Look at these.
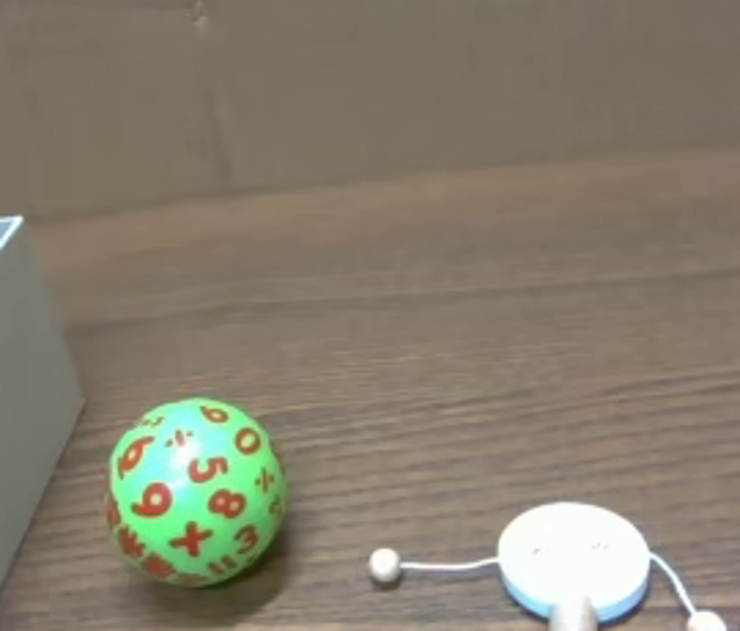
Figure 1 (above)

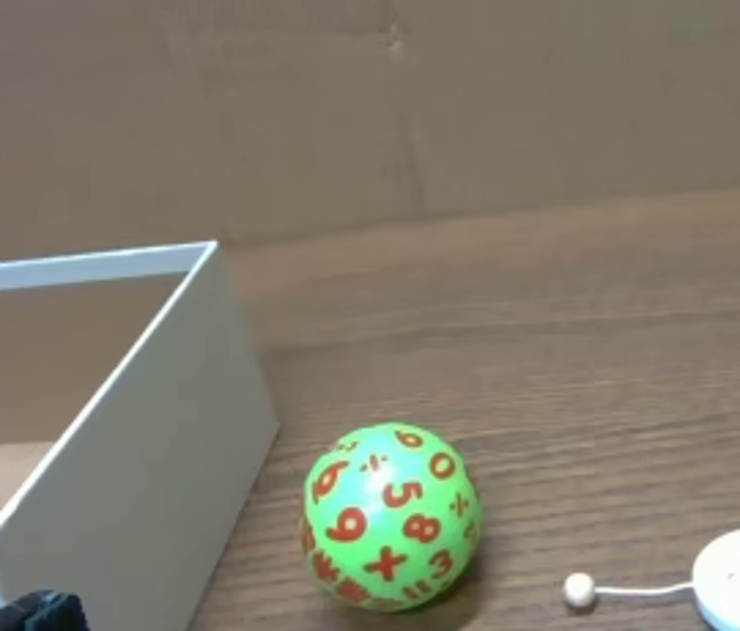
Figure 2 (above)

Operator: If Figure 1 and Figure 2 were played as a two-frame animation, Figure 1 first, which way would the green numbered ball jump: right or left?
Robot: Right.
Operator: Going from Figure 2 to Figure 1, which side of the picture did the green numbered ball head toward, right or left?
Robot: Left.
